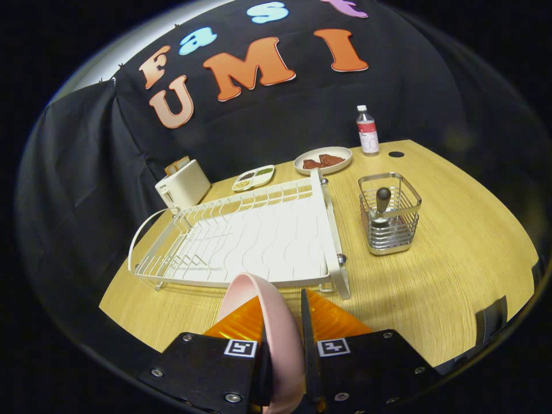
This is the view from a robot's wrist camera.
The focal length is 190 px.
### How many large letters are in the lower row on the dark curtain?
Three

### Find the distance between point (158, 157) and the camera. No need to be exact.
89 centimeters

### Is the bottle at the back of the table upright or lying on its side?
Upright

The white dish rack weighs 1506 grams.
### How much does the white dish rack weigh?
The white dish rack weighs 1506 grams.

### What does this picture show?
A gripper holds a pink piece of dishware in front of a white dish rack on a wooden table, with a wire basket and other kitchen items nearby and colorful letters on a dark curtain behind.

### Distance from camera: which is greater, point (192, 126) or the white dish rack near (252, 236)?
Point (192, 126)

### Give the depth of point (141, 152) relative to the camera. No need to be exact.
85 centimeters

